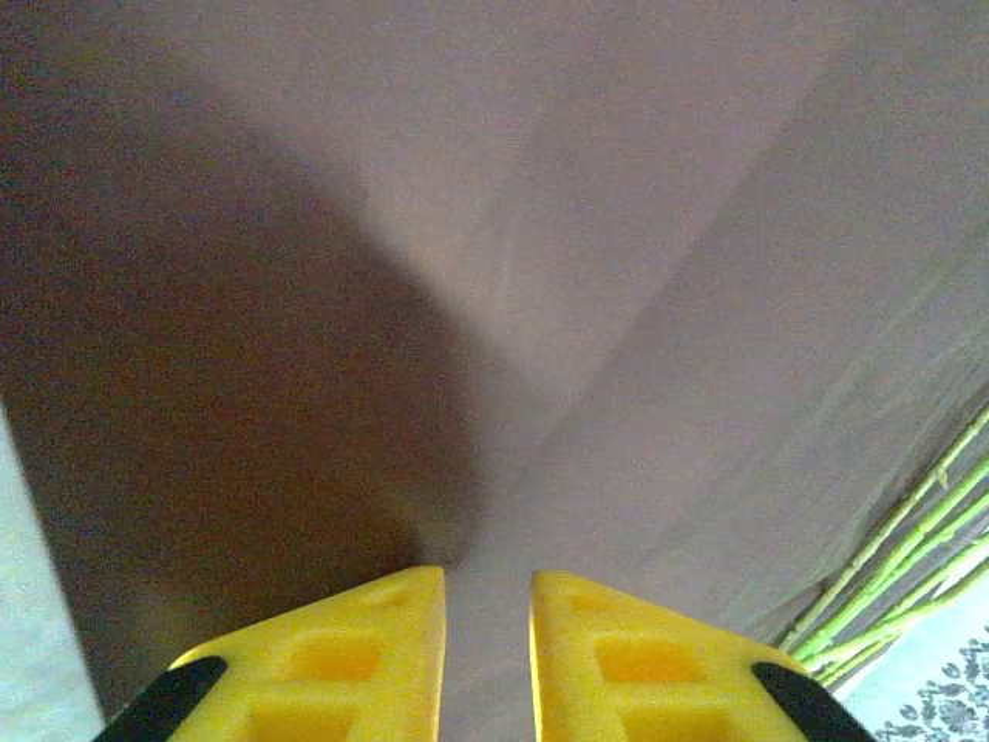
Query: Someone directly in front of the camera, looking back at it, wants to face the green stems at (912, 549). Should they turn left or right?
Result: left
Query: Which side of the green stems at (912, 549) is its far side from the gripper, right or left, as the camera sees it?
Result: right
